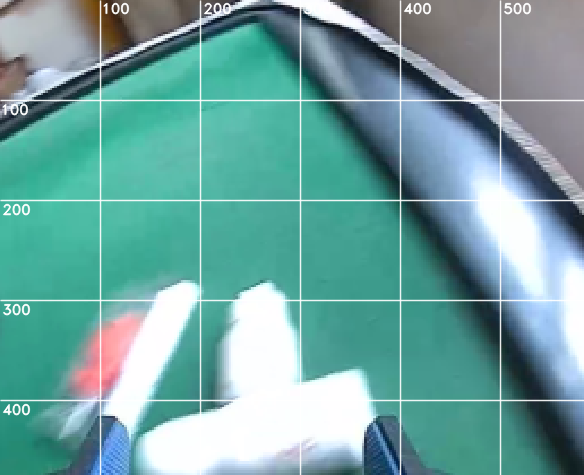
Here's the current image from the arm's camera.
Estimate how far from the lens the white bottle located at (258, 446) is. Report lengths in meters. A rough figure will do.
0.16
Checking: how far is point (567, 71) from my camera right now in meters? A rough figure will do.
0.99
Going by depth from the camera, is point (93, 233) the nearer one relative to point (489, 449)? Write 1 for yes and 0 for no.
0
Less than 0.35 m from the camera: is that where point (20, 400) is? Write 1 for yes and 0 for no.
1
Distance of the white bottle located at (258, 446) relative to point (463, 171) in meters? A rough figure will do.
0.19
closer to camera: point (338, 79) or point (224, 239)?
point (224, 239)
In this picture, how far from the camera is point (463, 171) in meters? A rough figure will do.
0.27
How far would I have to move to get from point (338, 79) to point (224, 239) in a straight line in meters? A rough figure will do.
0.17
